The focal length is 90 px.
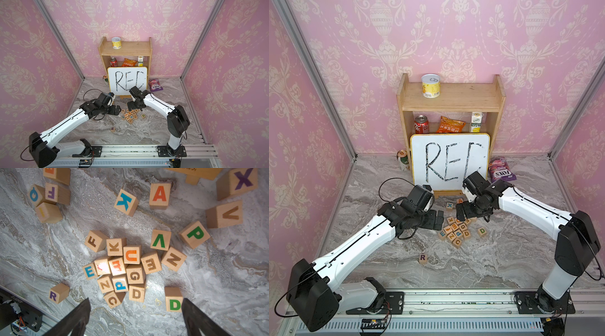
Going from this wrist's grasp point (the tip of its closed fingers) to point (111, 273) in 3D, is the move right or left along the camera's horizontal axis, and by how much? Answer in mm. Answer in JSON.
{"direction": "left", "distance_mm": 48}

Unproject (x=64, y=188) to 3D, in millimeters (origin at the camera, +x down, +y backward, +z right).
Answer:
(-115, -190, -141)

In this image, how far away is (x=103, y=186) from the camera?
18.7 centimetres

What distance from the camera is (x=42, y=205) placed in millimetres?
190

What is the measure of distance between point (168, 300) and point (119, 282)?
9.5 centimetres

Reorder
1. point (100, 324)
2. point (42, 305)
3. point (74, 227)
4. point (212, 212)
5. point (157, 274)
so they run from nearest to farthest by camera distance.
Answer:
1. point (212, 212)
2. point (157, 274)
3. point (74, 227)
4. point (100, 324)
5. point (42, 305)

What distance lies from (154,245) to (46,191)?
0.752 ft

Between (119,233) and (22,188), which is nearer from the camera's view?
(119,233)

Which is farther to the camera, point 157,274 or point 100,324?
point 100,324

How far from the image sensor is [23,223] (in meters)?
0.246

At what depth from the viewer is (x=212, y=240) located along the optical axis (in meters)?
0.164

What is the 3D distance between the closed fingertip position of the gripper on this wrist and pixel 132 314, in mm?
159

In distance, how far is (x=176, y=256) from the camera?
0.152m

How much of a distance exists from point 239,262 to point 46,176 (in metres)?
0.379

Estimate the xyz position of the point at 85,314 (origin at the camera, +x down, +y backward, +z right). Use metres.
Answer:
(0.056, -0.089, -0.047)

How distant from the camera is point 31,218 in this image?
0.784ft

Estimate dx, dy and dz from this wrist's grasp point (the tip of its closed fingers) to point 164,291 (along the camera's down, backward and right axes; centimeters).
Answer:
(2.4, -8.8, 5.8)

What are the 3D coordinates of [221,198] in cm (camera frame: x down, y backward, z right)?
(-7.5, -14.5, 13.4)

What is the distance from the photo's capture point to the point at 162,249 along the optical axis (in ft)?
0.511

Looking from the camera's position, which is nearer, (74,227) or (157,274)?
(157,274)

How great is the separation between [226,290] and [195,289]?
5.1 cm

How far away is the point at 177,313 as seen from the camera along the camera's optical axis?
0.202 m

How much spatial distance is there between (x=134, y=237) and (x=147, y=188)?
8.7 centimetres

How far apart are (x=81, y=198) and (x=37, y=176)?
12.2cm

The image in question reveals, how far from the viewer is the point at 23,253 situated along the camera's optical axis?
266 millimetres

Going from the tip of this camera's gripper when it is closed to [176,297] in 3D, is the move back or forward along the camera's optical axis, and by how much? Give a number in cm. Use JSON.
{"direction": "forward", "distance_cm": 7.0}

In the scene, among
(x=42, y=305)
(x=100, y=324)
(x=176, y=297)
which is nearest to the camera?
(x=176, y=297)
